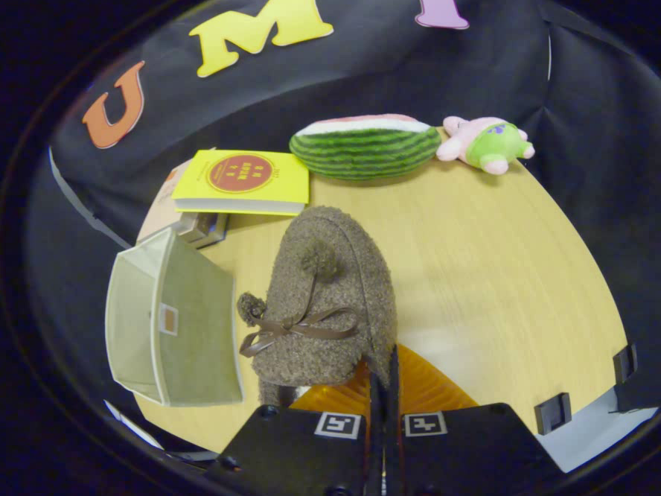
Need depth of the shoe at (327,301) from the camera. Looking through the camera, the shoe at (327,301) is about 11.3 cm away.
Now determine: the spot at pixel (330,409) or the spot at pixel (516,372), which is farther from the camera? In terms of distance to the camera, between the spot at pixel (330,409) and the spot at pixel (516,372) the larger belongs to the spot at pixel (516,372).
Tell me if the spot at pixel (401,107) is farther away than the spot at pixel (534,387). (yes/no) Yes
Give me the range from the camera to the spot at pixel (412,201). Along the camera's viewing axis, the spot at pixel (412,201) is 41.0 cm out.
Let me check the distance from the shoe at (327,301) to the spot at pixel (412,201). The vector from the shoe at (327,301) to the spot at pixel (412,201) has a length of 35.6 cm.
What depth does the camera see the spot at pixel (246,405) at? The distance between the camera and the spot at pixel (246,405) comes out to 28.3 cm.
